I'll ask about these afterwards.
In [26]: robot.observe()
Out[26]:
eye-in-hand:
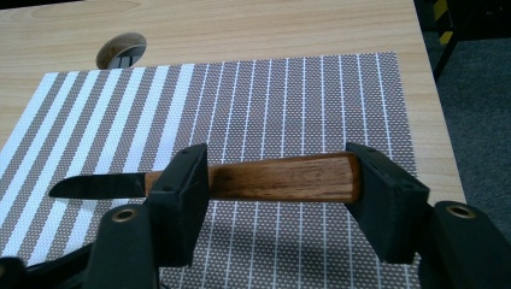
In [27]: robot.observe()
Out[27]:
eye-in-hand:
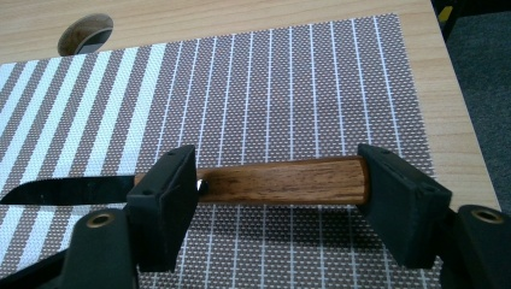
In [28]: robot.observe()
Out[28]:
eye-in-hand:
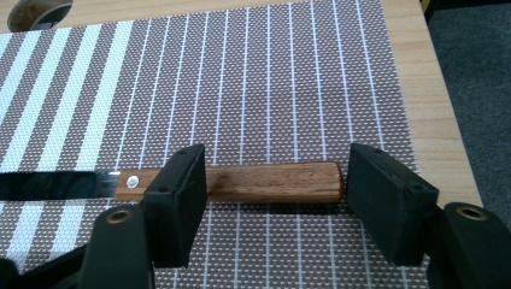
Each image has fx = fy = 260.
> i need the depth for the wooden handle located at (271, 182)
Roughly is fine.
11 cm
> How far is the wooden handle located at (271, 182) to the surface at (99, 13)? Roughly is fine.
17 cm
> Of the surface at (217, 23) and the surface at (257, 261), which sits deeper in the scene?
the surface at (217, 23)
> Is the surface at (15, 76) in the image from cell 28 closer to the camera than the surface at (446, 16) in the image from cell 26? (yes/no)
yes
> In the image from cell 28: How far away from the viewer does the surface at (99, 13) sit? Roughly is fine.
18 cm
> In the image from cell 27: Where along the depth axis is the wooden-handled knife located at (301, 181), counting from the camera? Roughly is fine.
9 cm
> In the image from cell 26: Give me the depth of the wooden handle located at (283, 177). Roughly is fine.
9 cm
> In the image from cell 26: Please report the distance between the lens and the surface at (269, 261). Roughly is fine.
14 cm
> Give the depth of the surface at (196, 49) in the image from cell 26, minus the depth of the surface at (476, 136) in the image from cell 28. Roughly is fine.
-59 cm
